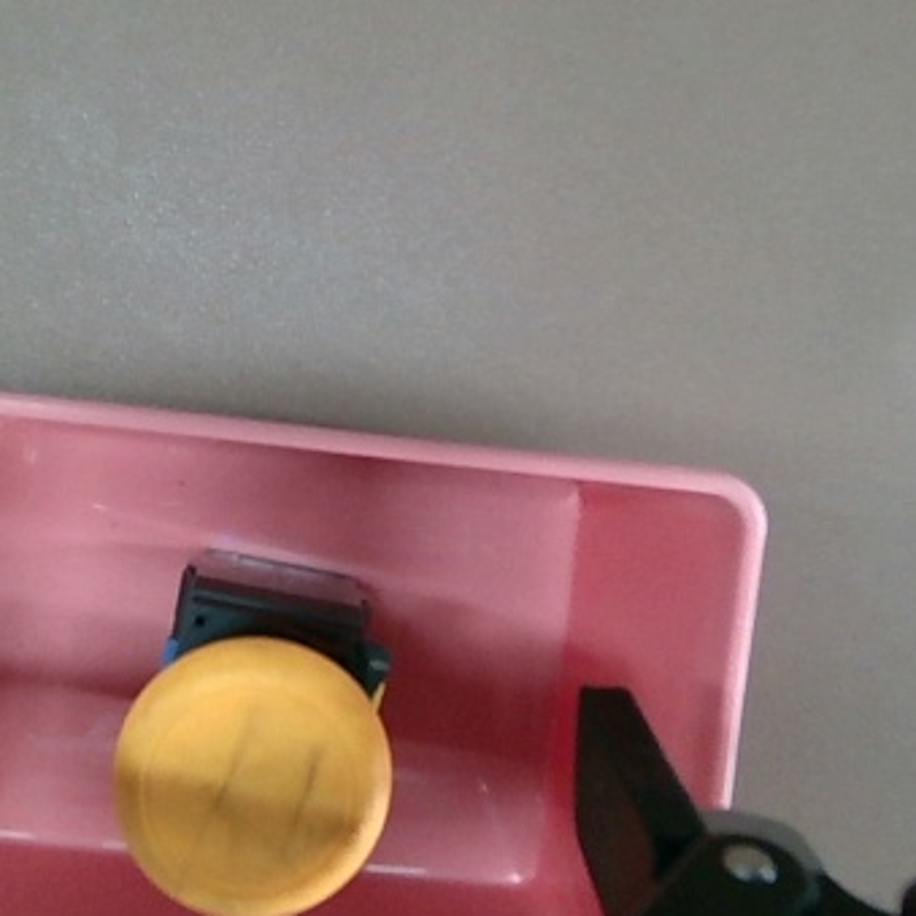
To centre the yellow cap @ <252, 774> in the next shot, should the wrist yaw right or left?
left

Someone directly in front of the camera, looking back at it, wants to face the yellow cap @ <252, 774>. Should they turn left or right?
right

